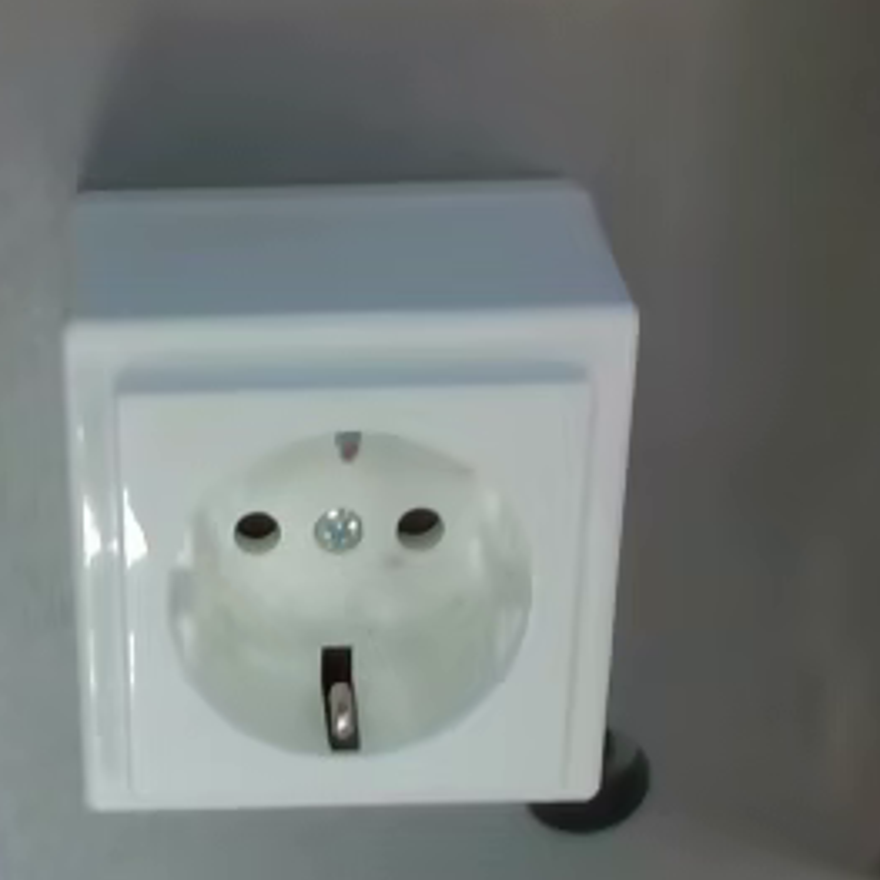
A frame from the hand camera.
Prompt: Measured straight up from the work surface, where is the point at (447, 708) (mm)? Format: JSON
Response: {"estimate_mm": 48}

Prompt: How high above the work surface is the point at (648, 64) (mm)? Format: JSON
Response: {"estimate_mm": 0}

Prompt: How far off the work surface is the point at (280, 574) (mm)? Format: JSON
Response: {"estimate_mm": 34}

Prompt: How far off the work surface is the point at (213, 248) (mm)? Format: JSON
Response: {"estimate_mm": 23}

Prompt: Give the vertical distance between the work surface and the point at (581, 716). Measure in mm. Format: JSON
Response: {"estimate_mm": 49}

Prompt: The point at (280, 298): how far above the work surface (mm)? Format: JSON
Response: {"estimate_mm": 40}

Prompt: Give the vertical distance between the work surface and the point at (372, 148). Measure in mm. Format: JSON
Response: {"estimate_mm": 0}

